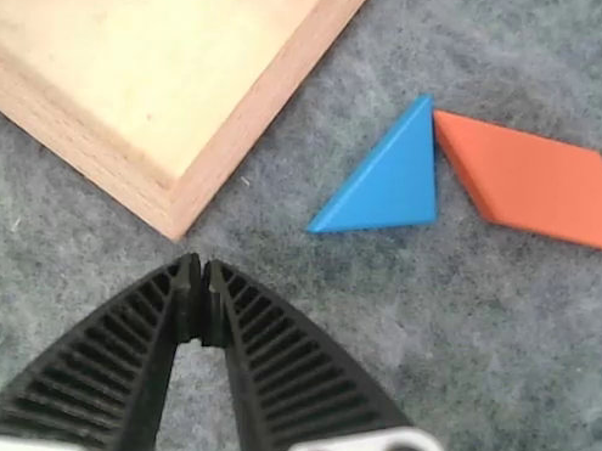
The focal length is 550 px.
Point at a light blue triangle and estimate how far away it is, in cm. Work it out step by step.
Position in the image: (387, 185)
Endpoints: (365, 159), (435, 218)
Apparent size = sqrt((435 - 365)^2 + (218 - 159)^2) = 92 px
Physical size ≈ 2.4 cm
Depth = focal length * physical size / apparent size = 550 * 2.4 / 92 = 14.3 cm
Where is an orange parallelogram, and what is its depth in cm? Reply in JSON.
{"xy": [528, 180], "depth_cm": 15.0}
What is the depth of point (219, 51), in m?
0.152
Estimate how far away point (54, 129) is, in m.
0.140
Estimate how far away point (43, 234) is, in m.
0.148
